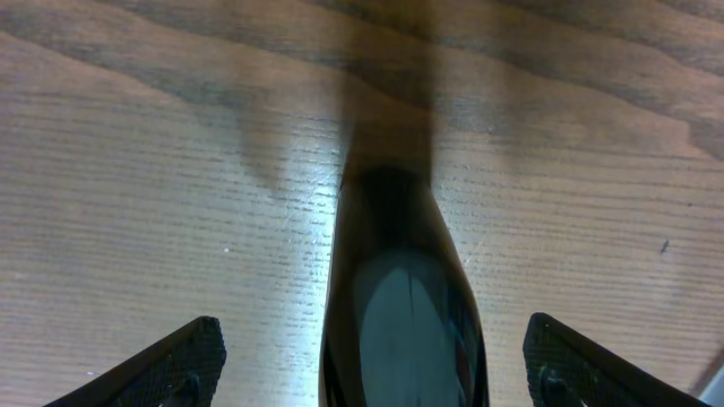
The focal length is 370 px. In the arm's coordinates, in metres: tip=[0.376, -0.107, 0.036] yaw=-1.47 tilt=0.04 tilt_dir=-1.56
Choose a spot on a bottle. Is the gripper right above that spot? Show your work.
Bottle: pixel (403, 348)
Going straight down, the gripper lands at: (357, 234)
Offset right in the picture ≈ 0.006 m
Offset up in the picture ≈ 0.022 m (measured parallel to the ground, though from here the point appears below the landing spot)
Picture right, in the arm's axes = (cos(yaw), sin(yaw)) = (cos(-1.47), sin(-1.47)) = (0.101, -0.995)
Picture up, in the arm's axes = (-sin(yaw), cos(yaw)) = (0.995, 0.101)
Move = offset right × picture right + offset up × picture up = 0.006 × (0.101, -0.995) + 0.022 × (0.995, 0.101) = (0.022, -0.004) m
Target = tip + move = (0.376, -0.107) + (0.022, -0.004) = (0.398, -0.111) m
Distance to move = √(0.022² + (-0.004)²) = 0.022 m
Lined up (within 0.02 m)? 0.022 ≥ 0.02, so no
